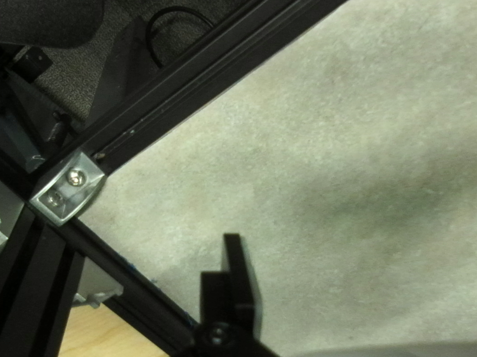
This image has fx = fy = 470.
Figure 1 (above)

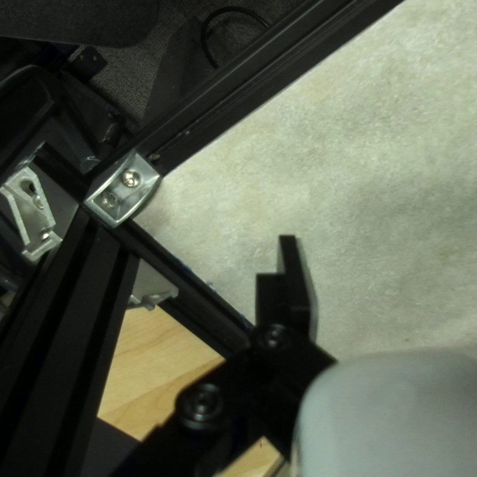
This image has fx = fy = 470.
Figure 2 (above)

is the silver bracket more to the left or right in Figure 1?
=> left
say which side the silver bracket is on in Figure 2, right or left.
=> left
